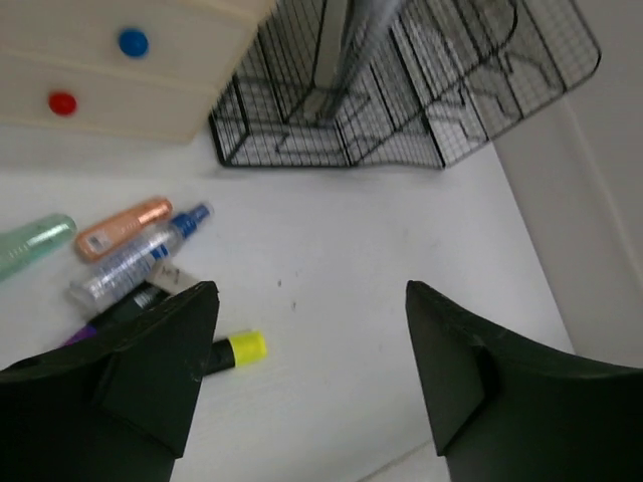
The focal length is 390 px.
Which side edge of the image, left or right, would the pale green bottle seen at <31, 247> reach first if pushed sideways along the shortest route out?
Answer: left
If only the left half of the picture were kept, would the orange tube be cropped out?
Answer: no
Should the operator aim the camera further right or left to push the pale green bottle seen at <31, 247> out of the frame sooner?
Answer: right
